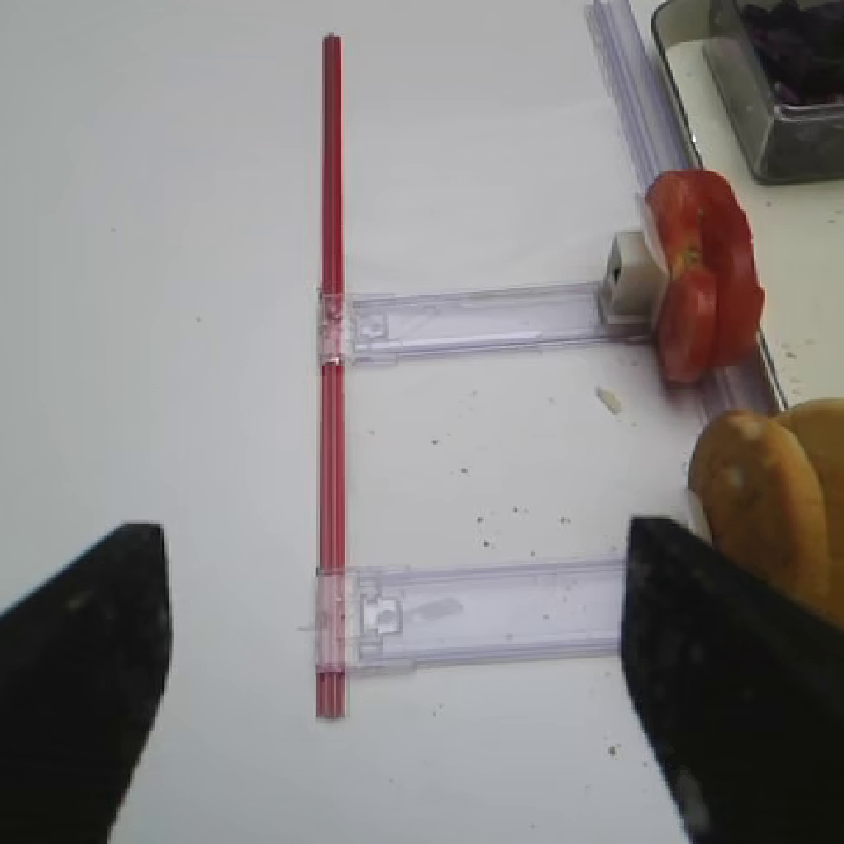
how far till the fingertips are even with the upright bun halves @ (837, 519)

Roughly 13.3 centimeters

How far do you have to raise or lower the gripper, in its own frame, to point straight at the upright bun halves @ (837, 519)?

6.9 centimeters down

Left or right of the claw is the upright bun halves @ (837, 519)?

Right

